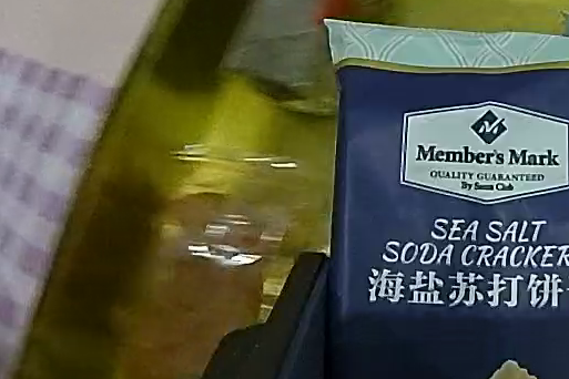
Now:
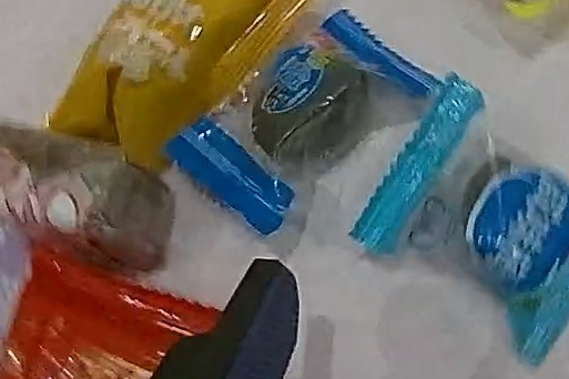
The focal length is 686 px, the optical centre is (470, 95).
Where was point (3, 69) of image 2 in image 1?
out of view
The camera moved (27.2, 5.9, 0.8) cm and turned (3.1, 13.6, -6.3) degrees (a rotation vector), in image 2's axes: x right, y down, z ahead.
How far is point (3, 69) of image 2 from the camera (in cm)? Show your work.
Match in image 1: out of view, so can't triangulate
Depth: about 18.7 cm
